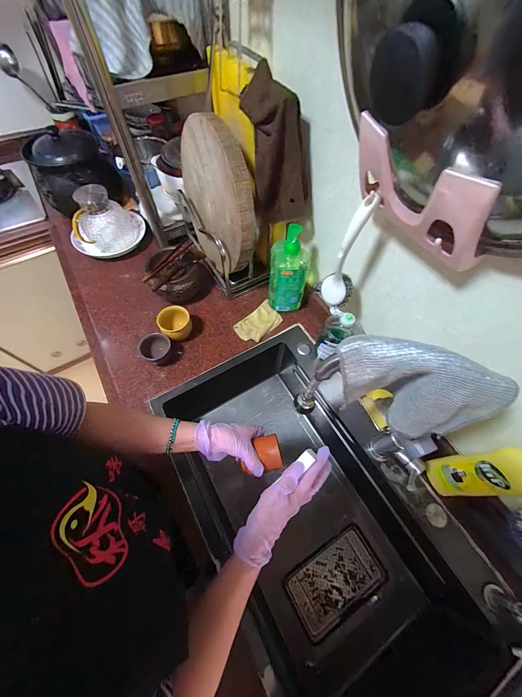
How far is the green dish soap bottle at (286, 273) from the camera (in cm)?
66.3
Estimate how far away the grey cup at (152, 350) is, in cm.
66.6
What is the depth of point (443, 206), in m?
0.273
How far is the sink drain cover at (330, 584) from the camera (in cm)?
63.8
